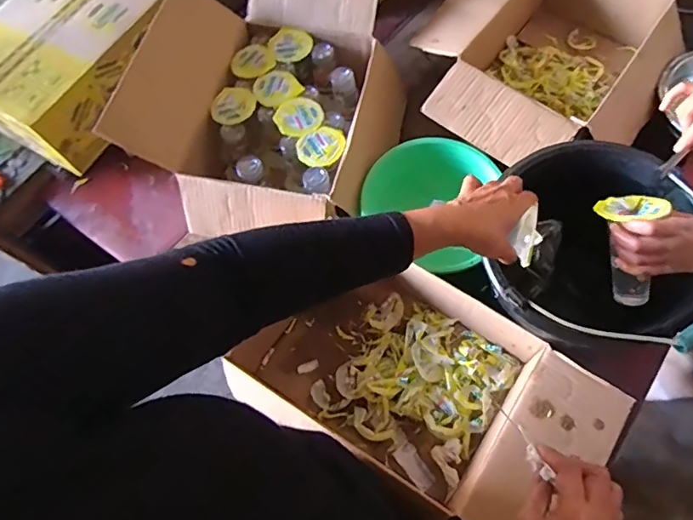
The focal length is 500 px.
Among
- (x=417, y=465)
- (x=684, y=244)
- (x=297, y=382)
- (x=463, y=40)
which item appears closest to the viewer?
(x=684, y=244)

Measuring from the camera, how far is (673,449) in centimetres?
125.7

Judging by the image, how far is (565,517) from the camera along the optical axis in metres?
0.376

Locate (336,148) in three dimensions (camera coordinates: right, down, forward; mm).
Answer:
(-12, -175, 788)

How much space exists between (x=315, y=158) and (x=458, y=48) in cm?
31.4

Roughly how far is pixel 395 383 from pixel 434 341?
0.083 metres

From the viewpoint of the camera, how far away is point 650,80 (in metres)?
0.803

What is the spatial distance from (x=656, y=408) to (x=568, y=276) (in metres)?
0.929

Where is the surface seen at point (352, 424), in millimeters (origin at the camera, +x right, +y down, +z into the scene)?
(12, 235, 718)

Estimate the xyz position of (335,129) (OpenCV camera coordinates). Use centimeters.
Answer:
(-1.4, -21.1, 81.5)

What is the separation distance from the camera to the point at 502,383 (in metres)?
0.706

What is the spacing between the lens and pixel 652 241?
0.492 metres

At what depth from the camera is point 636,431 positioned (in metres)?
1.302

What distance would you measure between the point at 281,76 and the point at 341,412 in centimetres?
55.3

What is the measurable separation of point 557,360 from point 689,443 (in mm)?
979

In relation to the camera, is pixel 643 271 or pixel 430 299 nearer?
pixel 643 271

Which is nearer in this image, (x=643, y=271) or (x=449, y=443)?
(x=643, y=271)

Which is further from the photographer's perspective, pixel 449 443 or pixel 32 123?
pixel 32 123

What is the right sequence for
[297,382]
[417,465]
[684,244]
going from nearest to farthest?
1. [684,244]
2. [417,465]
3. [297,382]

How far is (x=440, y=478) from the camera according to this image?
0.672 metres

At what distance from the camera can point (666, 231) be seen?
1.607 feet

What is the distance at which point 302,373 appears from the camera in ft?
2.489

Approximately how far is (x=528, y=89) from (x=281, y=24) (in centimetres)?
46.9
